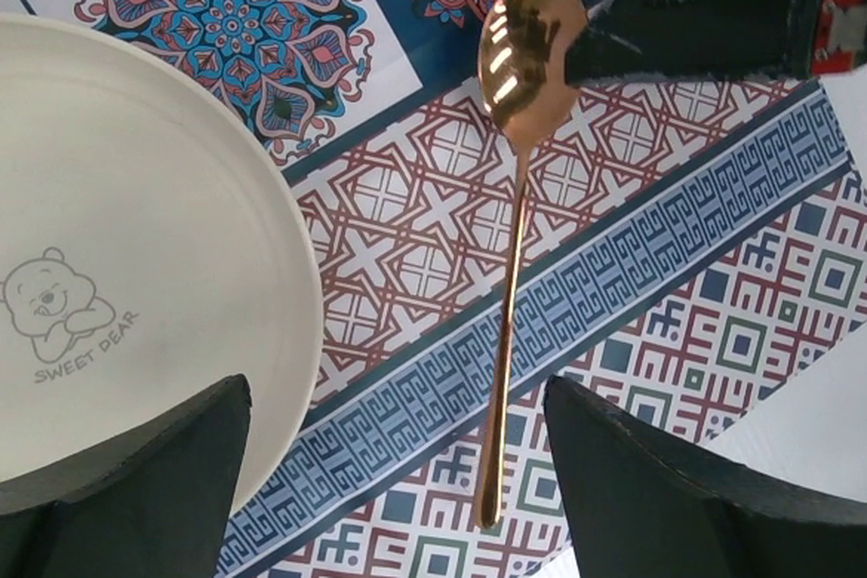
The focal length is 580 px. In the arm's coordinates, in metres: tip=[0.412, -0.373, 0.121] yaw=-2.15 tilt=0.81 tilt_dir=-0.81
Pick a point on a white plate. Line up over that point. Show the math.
White plate: at (97, 190)
Spot straight below the gripper: (345, 338)
Offset right in the image ~ -0.093 m
Offset up in the image ~ 0.060 m
Image right, in the arm's axes = (cos(yaw), sin(yaw)) = (cos(-2.15), sin(-2.15)) = (-0.547, -0.837)
Image up, in the arm's axes = (-sin(yaw), cos(yaw)) = (0.837, -0.547)
Move = offset right * image right + offset up * image up = -0.093 * (-0.547, -0.837) + 0.060 * (0.837, -0.547) = (0.101, 0.045) m
Target = tip + move = (0.412, -0.373) + (0.101, 0.045) = (0.513, -0.328) m
Distance to move = sqrt(0.101**2 + 0.045**2) = 0.111 m
Already lined up (within 0.02 m)? 0.111 >= 0.02, so no
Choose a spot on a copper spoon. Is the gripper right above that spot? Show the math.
Copper spoon: at (532, 24)
Spot straight below the gripper: (345, 338)
Offset right in the image ~ 0.061 m
Offset up in the image ~ 0.115 m
Image right, in the arm's axes = (cos(yaw), sin(yaw)) = (cos(-2.15), sin(-2.15)) = (-0.547, -0.837)
Image up, in the arm's axes = (-sin(yaw), cos(yaw)) = (0.837, -0.547)
Move = offset right * image right + offset up * image up = 0.061 * (-0.547, -0.837) + 0.115 * (0.837, -0.547) = (0.063, -0.114) m
Target = tip + move = (0.412, -0.373) + (0.063, -0.114) = (0.475, -0.487) m
Distance to move = sqrt(0.063**2 + (-0.114)**2) = 0.130 m
Lined up (within 0.02 m)? 0.130 >= 0.02, so no
